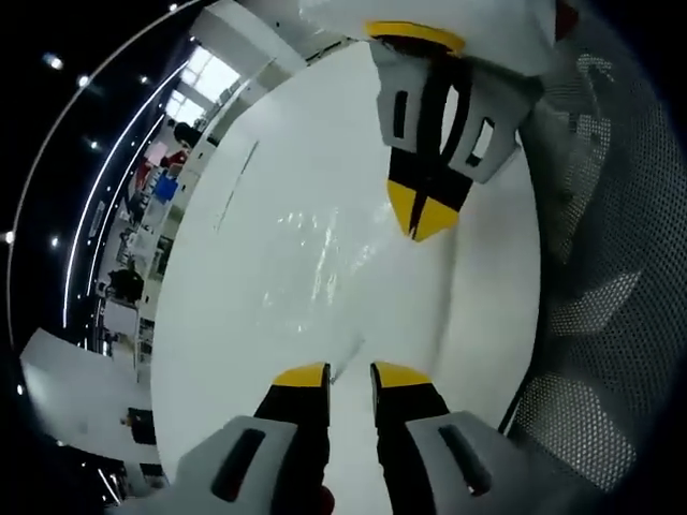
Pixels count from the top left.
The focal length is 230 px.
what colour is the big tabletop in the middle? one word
White
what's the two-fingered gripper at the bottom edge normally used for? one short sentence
It's used to grasp and move objects.
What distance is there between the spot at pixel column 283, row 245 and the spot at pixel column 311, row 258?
64mm
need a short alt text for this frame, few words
Two robot grippers over a work table
